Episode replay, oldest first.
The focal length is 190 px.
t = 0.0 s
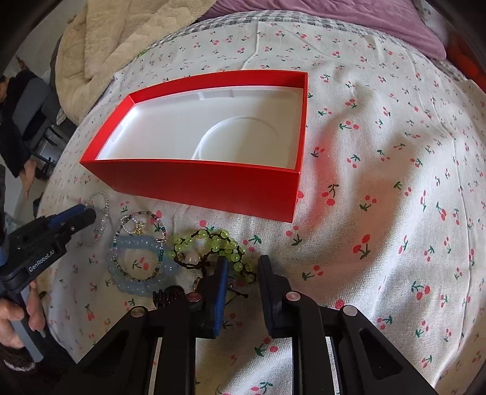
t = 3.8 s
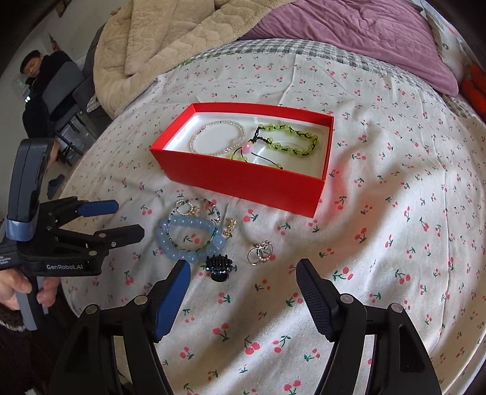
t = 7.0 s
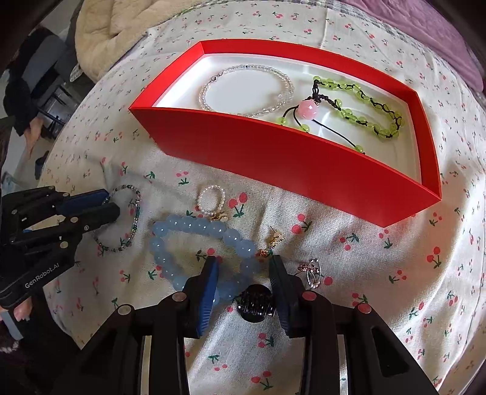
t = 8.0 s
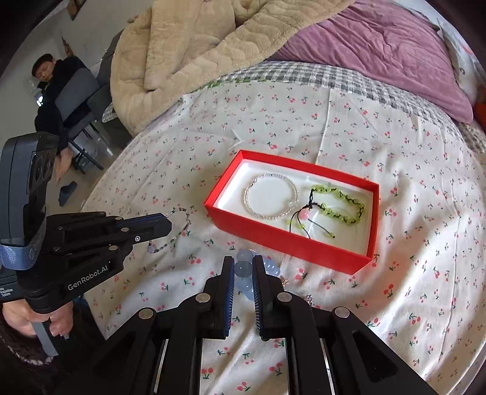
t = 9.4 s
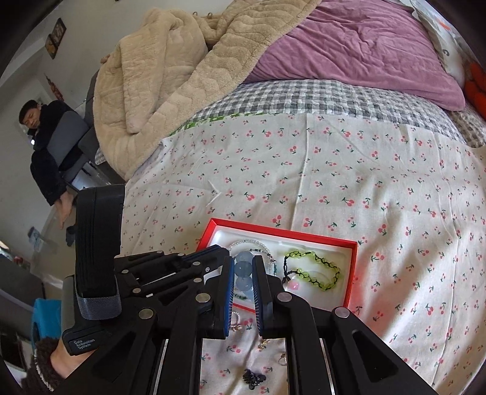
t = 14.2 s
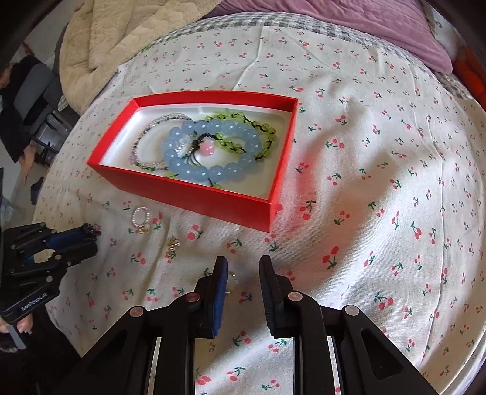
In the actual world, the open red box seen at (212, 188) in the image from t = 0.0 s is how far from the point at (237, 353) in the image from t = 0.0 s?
10.2 centimeters
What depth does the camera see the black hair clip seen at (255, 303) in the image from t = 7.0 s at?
9.6 centimeters
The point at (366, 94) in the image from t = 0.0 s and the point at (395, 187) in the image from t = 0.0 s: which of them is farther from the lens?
The point at (366, 94) in the image from t = 0.0 s
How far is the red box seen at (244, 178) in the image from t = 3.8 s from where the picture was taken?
16.0 centimeters
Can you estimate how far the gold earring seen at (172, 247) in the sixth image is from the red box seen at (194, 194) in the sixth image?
6.4 centimeters
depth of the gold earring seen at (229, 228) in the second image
18.2 centimeters
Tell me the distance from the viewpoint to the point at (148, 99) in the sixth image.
15.2 centimeters
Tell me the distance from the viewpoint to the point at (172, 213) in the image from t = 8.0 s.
26.6 centimeters
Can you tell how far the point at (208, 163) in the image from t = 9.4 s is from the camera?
35.9 centimeters
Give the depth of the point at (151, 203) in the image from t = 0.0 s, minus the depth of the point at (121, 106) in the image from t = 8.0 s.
-41.3 centimeters
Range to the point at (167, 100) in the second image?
32.3 centimeters
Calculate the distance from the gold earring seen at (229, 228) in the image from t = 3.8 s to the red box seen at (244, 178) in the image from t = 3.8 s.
5.1 centimeters
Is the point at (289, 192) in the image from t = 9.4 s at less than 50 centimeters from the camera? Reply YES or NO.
YES
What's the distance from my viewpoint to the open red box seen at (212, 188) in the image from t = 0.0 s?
10.1 centimeters
